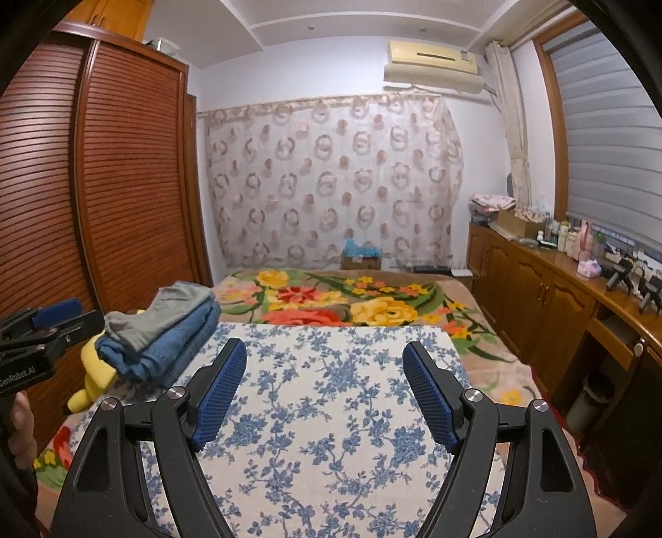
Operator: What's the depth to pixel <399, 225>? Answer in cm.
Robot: 209.8 centimeters.
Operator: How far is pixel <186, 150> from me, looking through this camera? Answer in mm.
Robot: 1184 millimeters.
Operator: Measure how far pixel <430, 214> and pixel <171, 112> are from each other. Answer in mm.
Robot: 2038 millimeters.
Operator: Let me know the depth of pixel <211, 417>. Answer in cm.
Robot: 7.4 centimeters.
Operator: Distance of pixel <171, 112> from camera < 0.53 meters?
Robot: No.
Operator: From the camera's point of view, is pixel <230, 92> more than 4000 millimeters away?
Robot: No.
